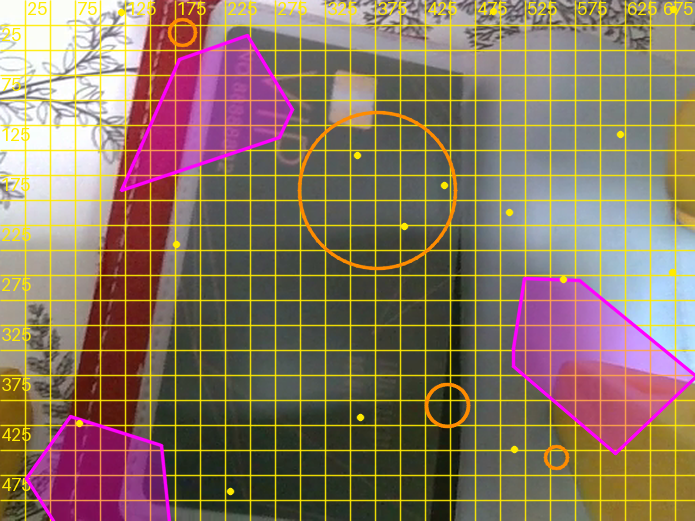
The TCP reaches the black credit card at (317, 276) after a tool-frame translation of 0.5 centimetres to the right, 1.6 centimetres up and 1.1 centimetres forward.
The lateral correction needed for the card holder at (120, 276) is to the left.
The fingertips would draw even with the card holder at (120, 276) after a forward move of 1.3 centimetres.
